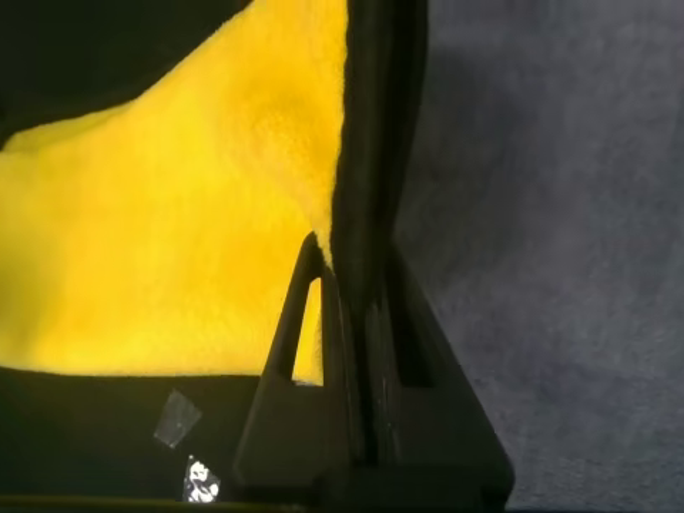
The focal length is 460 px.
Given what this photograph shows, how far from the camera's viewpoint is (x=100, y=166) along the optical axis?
0.245 metres

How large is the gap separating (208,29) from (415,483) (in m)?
0.240

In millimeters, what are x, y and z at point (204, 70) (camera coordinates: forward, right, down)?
(209, -63, -85)

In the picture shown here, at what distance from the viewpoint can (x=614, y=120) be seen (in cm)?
17.4

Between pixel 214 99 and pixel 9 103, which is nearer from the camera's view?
pixel 214 99

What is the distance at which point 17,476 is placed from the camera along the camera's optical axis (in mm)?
261

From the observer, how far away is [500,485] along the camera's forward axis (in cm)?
6.6

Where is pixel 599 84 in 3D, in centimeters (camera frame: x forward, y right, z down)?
(17.6, 9.4, -6.3)

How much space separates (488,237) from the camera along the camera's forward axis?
0.608 feet

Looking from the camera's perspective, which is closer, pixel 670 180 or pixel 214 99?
pixel 670 180

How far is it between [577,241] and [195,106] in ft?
0.562

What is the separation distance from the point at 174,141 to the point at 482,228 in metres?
0.149

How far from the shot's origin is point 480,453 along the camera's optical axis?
70 millimetres

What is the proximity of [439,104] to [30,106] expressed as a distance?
24.6cm

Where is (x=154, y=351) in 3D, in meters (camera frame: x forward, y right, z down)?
(0.227, -0.095, 0.048)

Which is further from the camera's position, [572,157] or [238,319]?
[238,319]

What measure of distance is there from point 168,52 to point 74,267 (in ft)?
0.431

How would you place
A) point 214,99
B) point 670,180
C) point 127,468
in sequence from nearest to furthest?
1. point 670,180
2. point 214,99
3. point 127,468

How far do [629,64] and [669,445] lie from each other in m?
0.134

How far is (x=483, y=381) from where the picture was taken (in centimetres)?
18.3

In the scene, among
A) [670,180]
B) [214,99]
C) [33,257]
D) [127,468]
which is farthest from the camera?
[33,257]

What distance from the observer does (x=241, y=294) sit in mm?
205

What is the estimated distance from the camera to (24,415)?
262 millimetres
